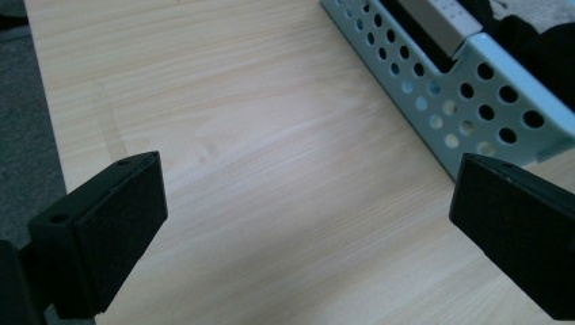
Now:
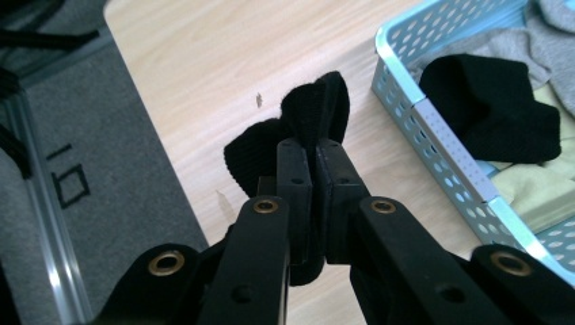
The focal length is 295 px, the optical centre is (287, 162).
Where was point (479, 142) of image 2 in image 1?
hidden
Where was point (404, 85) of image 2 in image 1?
out of view
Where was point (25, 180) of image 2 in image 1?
out of view
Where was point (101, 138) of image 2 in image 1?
[2, 128]
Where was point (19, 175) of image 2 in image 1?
out of view
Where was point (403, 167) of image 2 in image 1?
[351, 81]
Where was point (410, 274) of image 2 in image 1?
on the gripper
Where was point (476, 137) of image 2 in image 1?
hidden
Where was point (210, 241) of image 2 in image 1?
[60, 141]
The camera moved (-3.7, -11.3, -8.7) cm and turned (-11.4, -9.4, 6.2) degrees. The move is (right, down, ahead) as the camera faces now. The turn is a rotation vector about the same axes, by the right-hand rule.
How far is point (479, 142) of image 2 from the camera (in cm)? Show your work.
Same point in image 1: hidden, so can't triangulate
Estimated depth ≈ 24.3 cm
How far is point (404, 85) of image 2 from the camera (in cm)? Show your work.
Same point in image 1: out of view, so can't triangulate
Estimated depth ≈ 21.1 cm
